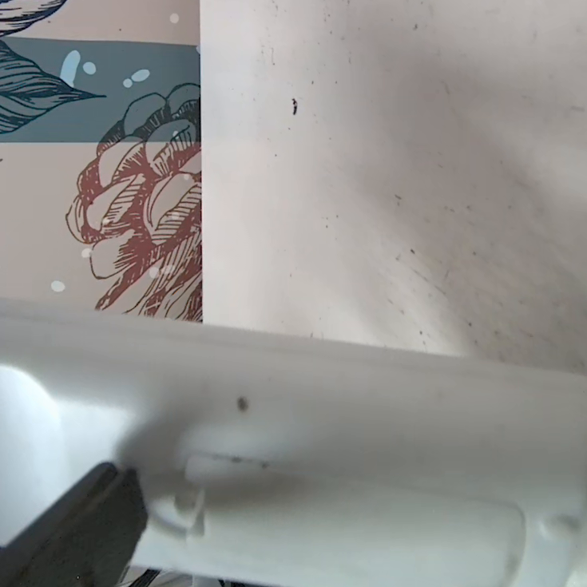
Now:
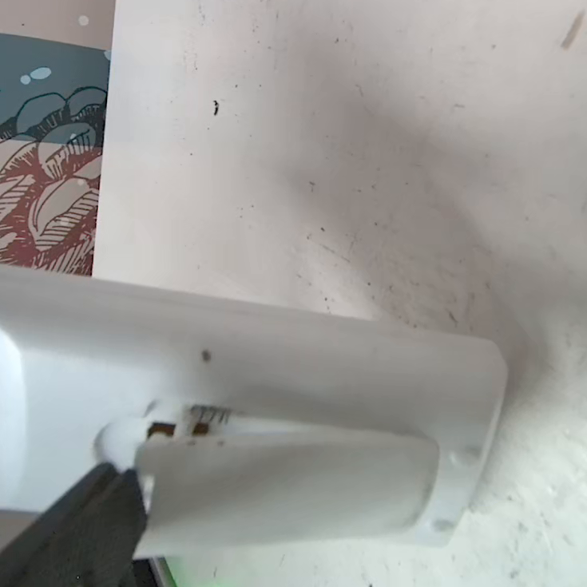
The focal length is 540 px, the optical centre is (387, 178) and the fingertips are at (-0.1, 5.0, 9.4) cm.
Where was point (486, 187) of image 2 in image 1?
out of view
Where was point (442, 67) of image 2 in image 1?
[550, 57]
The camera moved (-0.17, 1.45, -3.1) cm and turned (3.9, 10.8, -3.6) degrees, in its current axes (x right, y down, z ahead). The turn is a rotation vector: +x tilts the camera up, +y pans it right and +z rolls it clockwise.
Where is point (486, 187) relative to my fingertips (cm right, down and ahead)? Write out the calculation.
In image 1: out of view, so can't triangulate
Estimated depth ≈ 13.8 cm
Right of the camera = (x − centre x) × depth ÷ focal length = (486 − 387) × 13.8 ÷ 540 = 2.5 cm
Down from the camera = (y − centre y) × depth ÷ focal length = (187 − 178) × 13.8 ÷ 540 = 0.2 cm
Offset = (right, down, depth) − fingertips = (2.5, 0.2, 13.8) − (-0.1, 5.0, 9.4) = (2.6, -4.8, 4.4) cm
Would the fingertips close on that exact spot? no
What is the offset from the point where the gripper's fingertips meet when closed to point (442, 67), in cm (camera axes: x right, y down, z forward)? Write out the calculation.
In image 1: (550, 57)
Lens distortion: small
Corrected for the turn = (550, 57) rotated by (-3.9, -10.8, 3.6) degrees = (448, 106)
Shift in y = 106 − 67 = 39 px
Pixels from centre = 106 − 178 = -72 px
Depth = (focal length × move down − pixels from centre × move ahead) ÷ shift = (540 × 1.45 − (-72) × (-3.1)) ÷ 39 = (783 − 223.2) ÷ 39 = 559.8 ÷ 39 = 14.4 cm
Right of the camera ≈ 1.5 cm
Down from the camera ≈ -2.8 cm
Offset = (right, down, depth) − fingertips = (1.5, -2.8, 14.4) − (-0.1, 5.0, 9.4) = (1.6, -7.8, 5.0) cm
Would the fingertips close on that exact spot? no
